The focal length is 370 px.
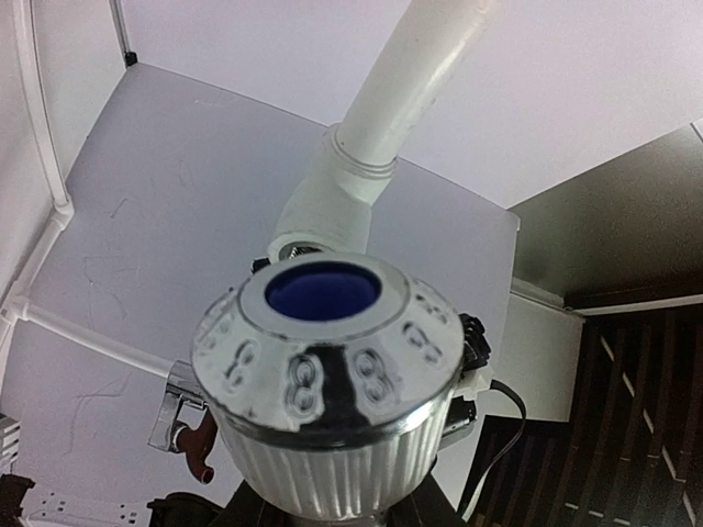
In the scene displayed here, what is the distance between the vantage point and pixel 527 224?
39.39 inches

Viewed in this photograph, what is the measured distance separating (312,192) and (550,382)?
1775mm

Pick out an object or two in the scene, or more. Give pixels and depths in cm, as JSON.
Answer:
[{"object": "silver faucet", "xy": [331, 374], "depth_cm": 5.0}, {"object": "tee socket", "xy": [331, 202], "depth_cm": 14.1}]

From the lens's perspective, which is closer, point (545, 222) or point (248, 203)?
point (248, 203)

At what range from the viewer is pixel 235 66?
24.10 inches

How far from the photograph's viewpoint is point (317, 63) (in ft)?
1.876

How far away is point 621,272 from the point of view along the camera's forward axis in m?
1.111

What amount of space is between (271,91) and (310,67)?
11.8 centimetres

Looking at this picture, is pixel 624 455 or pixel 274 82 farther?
pixel 624 455

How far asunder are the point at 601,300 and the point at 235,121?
62.51 inches

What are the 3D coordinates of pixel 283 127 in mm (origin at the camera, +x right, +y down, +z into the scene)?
(-117, -258, 713)

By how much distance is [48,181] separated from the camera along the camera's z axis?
465 mm

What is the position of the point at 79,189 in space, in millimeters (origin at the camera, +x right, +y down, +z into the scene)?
(-479, -123, 558)

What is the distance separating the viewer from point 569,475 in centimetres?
133.7

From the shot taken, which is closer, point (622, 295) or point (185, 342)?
point (185, 342)

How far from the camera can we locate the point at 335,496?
52mm

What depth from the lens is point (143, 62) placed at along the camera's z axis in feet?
2.054

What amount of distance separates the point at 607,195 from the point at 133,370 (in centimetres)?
107.6
